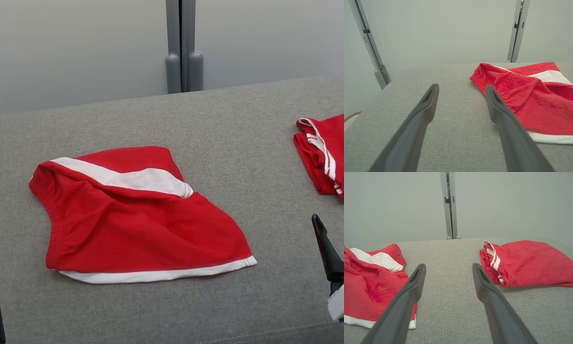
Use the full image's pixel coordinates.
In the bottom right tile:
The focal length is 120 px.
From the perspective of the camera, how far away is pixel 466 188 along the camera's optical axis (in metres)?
0.708

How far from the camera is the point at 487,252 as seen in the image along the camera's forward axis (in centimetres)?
35.0

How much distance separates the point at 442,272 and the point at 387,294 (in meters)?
0.137

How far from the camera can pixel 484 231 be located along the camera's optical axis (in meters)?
0.846

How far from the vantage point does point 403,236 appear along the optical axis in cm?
88.1

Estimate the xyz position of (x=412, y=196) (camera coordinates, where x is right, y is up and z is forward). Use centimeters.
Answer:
(-29.8, 40.4, 73.4)

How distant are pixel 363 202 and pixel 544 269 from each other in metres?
1.066

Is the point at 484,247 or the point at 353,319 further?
the point at 484,247

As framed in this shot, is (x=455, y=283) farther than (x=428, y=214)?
No

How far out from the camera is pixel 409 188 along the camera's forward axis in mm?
709

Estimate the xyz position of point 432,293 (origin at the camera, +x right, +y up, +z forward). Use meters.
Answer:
(-0.057, -0.078, 0.253)

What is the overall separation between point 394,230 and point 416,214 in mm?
221

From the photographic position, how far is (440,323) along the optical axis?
0.206 metres

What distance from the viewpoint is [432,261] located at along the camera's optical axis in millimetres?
353

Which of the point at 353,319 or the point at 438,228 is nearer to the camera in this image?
the point at 353,319

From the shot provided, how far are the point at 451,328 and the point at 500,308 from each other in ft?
0.530

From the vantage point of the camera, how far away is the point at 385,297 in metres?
0.223
